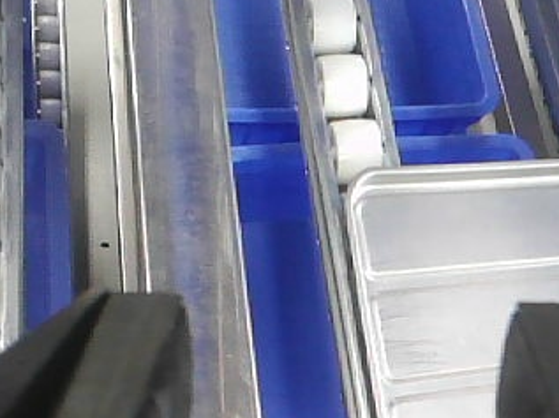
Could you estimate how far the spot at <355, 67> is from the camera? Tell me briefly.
It's roughly 42.3 cm from the lens.
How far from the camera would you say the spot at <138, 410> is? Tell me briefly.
It's about 9.9 cm away.
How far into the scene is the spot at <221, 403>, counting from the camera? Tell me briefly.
Close to 33.8 cm.
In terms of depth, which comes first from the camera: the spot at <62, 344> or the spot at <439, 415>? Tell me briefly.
The spot at <62, 344>.
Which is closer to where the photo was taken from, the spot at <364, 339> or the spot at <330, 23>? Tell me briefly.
I'd say the spot at <364, 339>.
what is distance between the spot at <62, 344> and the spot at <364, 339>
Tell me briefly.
That's roughly 25.1 cm.
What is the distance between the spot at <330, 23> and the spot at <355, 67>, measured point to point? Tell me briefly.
It's about 3.0 cm.
